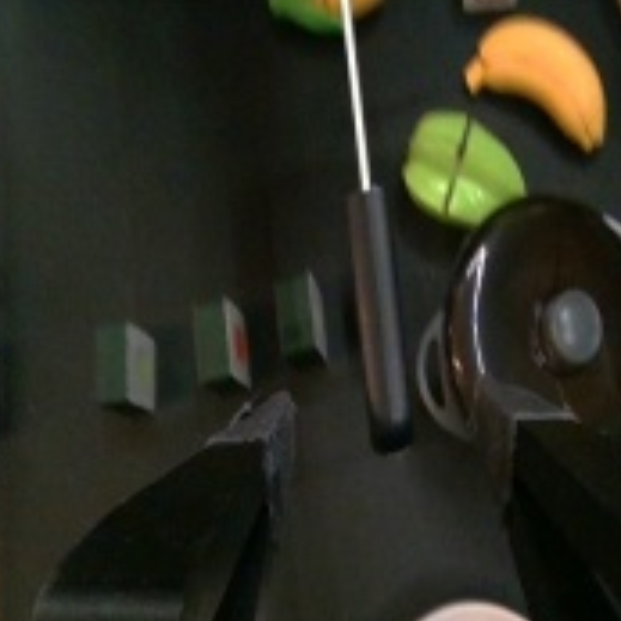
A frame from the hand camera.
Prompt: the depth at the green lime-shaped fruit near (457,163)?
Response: The depth is 34.8 centimetres.

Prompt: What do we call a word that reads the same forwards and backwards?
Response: A palindrome

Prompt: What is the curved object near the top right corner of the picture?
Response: It is a banana.

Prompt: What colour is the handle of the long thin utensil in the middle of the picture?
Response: The utensil's handle is black.

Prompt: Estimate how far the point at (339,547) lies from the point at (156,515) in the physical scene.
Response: That's roughly 27.0 centimetres.

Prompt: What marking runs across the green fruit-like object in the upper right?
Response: A dark line runs across it, like a cut or seam.

